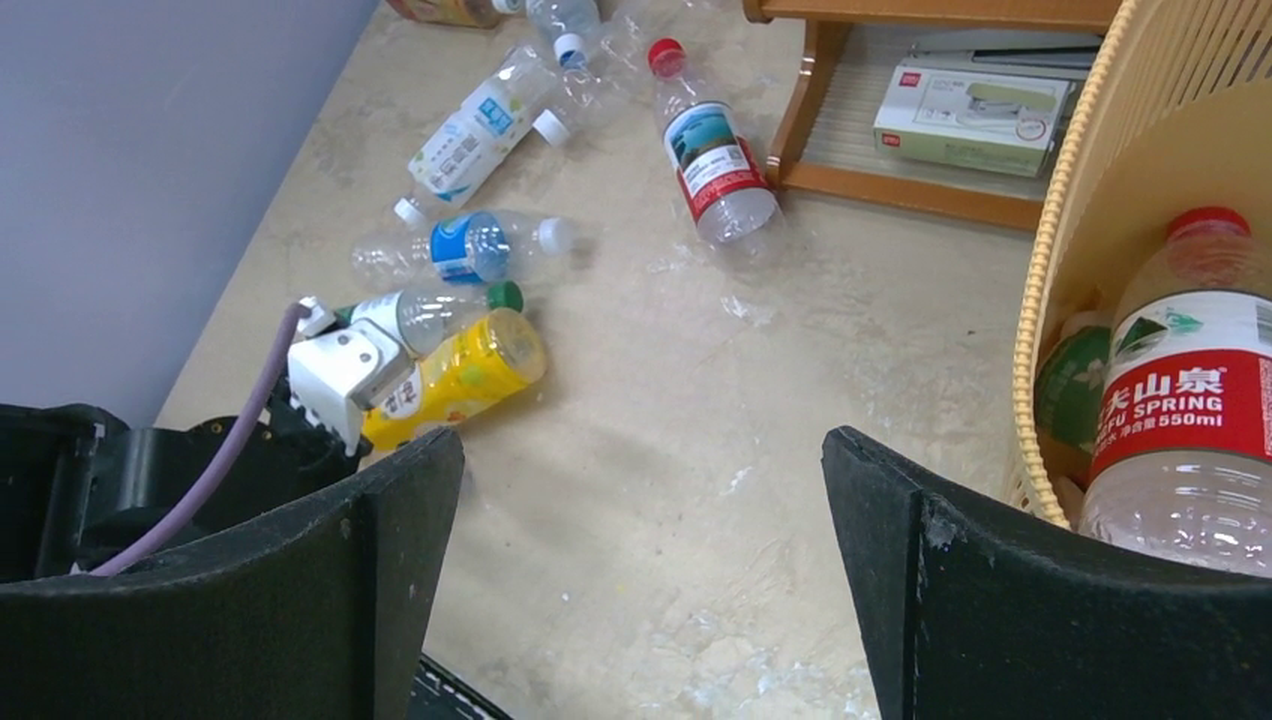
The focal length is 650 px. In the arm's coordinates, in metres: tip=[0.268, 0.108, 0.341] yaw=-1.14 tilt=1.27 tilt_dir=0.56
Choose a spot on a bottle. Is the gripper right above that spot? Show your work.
Bottle: pixel (488, 363)
Spot straight below the gripper: (837, 547)
Offset right in the image ≈ -0.241 m
Offset up in the image ≈ 0.141 m
Image right, in the arm's axes = (cos(yaw), sin(yaw)) = (cos(-1.14), sin(-1.14)) = (0.418, -0.909)
Image up, in the arm's axes = (-sin(yaw), cos(yaw)) = (0.909, 0.418)
Move = offset right × image right + offset up × image up = -0.241 × (0.418, -0.909) + 0.141 × (0.909, 0.418) = (0.027, 0.278) m
Target = tip + move = (0.268, 0.108) + (0.027, 0.278) = (0.295, 0.386) m
Length of the move = √(0.027² + 0.278²) = 0.279 m
Lined up (within 0.02 m)? 0.279 ≥ 0.02, so no
